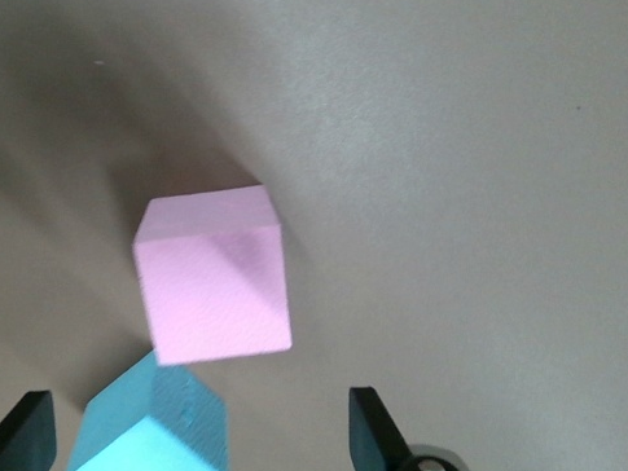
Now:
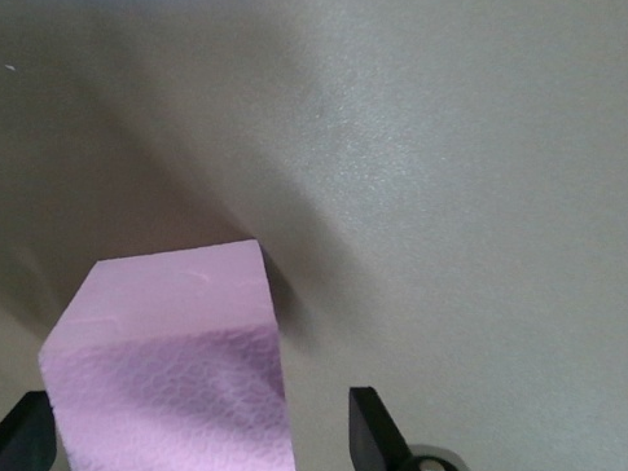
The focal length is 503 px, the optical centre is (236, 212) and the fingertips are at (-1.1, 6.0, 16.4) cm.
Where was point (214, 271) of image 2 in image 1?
[236, 202]
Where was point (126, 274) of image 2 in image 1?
[175, 205]
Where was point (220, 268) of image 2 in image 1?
[240, 200]
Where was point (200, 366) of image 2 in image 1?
[232, 251]
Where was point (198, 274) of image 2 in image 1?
[225, 204]
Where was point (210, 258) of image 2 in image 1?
[232, 195]
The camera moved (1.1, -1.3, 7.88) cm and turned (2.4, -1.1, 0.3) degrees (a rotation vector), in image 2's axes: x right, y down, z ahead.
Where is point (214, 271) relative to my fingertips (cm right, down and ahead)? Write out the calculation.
Match in image 1: (236, 202)
Lens distortion: small
Without the rotation = (236, 202) rotated by (-2.4, 1.1, -0.3) degrees = (246, 223)
Parallax in y = 223 - 271 = -48 px
Pixels from centre = 223 - 212 = 11 px
Depth = (focal length × move down - pixels from centre × move ahead) / parallax = (503 × (-1.3) - 11 × 7.88) / (-48) = (-653.9 - 86.68) / (-48) = -740.58 / (-48) = 15.4 cm
Right of the camera = (x - centre x) × depth / focal length = (214 - 236) × 15.4 / 503 = -0.7 cm
Down from the camera = (y - centre y) × depth / focal length = (271 - 212) × 15.4 / 503 = 1.8 cm
From the fingertips = (right, down, depth) - fingertips = (-0.7, 1.8, 15.4) - (-1.1, 6.0, 16.4) = (0.4, -4.2, -1.0) cm
Between the fingers? no
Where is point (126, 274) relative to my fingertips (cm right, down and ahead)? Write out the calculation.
Match in image 1: (175, 205)
Lens distortion: small
Without the rotation = (175, 205) rotated by (-2.4, 1.1, -0.3) degrees = (185, 226)
Parallax in x = 185 - 126 = 59 px
Pixels from centre = 185 - 236 = -51 px
Depth = (focal length × move right - pixels from centre × move ahead) / parallax = (503 × 1.1 - (-51) × 7.88) / 59 = (553.3 - (-401.88)) / 59 = 955.18 / 59 = 16.2 cm
Right of the camera = (x - centre x) × depth / focal length = (126 - 236) × 16.2 / 503 = -3.5 cm
Down from the camera = (y - centre y) × depth / focal length = (274 - 212) × 16.2 / 503 = 2.0 cm
From the fingertips = (right, down, depth) - fingertips = (-3.5, 2.0, 16.2) - (-1.1, 6.0, 16.4) = (-2.4, -4.0, -0.2) cm
Between the fingers? no
